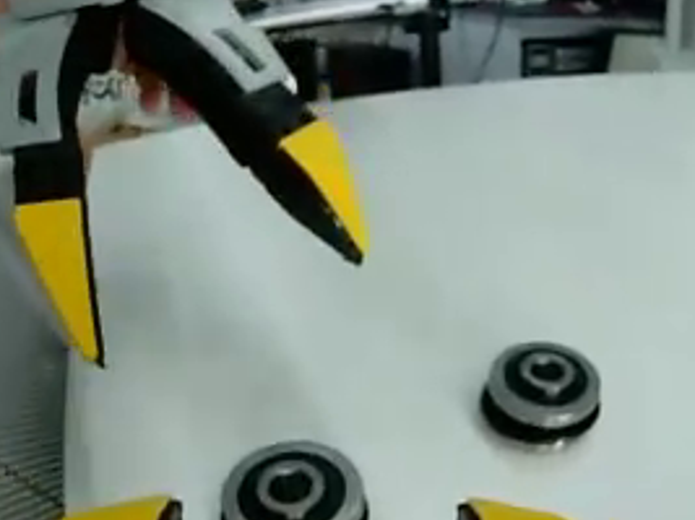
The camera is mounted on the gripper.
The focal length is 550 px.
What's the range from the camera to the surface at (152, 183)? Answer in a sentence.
The distance between the lens and the surface at (152, 183) is 16.7 inches.
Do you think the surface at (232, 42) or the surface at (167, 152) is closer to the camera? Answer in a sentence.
Between the surface at (167, 152) and the surface at (232, 42), the nearer to the camera turns out to be the surface at (232, 42).
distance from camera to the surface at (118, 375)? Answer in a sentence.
From the viewpoint of this photo, the surface at (118, 375) is 8.6 inches away.
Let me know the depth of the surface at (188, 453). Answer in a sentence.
The range from the camera to the surface at (188, 453) is 7.2 inches.
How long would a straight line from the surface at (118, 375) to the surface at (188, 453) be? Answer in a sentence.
distance from the surface at (118, 375) to the surface at (188, 453) is roughly 2.3 inches
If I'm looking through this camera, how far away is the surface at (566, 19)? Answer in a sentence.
The camera sees the surface at (566, 19) at a depth of 71.2 inches.
